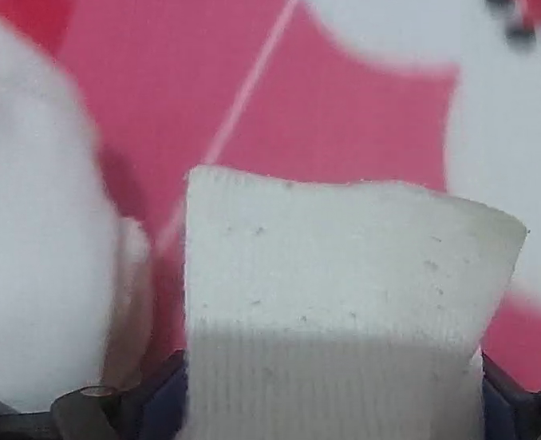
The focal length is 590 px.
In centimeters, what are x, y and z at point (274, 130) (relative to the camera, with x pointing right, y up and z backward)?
(0.1, 2.8, -18.3)

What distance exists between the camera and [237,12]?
20.0cm

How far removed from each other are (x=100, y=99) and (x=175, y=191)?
48 millimetres

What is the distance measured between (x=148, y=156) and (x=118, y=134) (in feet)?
0.05

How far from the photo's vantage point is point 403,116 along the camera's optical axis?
0.18 meters

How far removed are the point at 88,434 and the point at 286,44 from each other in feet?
0.48

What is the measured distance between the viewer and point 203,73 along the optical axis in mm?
195

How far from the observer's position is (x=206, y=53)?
197mm

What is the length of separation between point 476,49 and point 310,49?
55 mm

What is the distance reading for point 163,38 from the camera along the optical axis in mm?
202

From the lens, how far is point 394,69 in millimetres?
182

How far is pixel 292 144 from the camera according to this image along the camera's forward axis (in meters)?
0.18

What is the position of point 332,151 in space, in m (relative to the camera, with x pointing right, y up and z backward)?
(0.018, 0.021, -0.177)

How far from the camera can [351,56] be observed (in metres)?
0.19

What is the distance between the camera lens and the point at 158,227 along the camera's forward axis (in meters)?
0.18

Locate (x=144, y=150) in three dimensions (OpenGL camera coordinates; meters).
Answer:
(-0.041, 0.022, -0.190)

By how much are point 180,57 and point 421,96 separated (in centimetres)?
8.3
